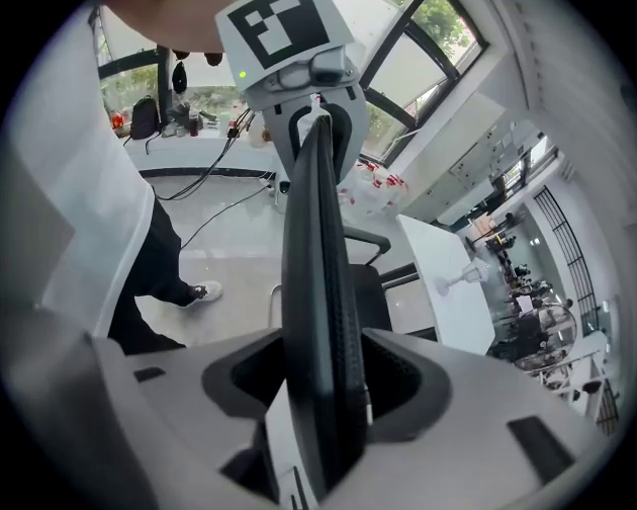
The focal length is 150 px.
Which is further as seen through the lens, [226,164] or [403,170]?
[403,170]

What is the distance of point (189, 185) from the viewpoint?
1.063 m

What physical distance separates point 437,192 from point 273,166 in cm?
183.7

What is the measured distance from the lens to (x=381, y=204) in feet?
4.996

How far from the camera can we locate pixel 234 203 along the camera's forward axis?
116.6cm

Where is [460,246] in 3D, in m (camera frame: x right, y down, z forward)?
(0.914, -0.054, 0.759)

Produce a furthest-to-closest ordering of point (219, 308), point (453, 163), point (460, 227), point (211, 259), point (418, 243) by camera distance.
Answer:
1. point (460, 227)
2. point (453, 163)
3. point (211, 259)
4. point (219, 308)
5. point (418, 243)

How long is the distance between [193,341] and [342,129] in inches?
44.73

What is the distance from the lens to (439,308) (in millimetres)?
419

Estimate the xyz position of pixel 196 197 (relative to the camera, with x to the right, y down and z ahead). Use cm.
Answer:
(-103.2, -47.7, 105.2)

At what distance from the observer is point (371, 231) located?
5.367 ft

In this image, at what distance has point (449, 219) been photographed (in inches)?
79.25

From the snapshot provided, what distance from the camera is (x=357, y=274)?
754 millimetres

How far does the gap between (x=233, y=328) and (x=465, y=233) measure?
4.137 metres

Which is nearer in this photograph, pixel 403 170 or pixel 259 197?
pixel 259 197

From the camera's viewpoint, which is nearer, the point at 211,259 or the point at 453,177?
the point at 211,259

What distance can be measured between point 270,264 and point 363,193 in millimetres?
1033

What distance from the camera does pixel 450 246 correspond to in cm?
67.3

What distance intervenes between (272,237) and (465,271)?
1.176 metres

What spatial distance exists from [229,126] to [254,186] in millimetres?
587

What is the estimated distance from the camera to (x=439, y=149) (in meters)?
1.149

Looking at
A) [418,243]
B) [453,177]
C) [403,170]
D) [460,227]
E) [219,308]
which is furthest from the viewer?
[460,227]

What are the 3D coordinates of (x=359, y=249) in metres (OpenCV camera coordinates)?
(0.401, -0.054, 1.456)
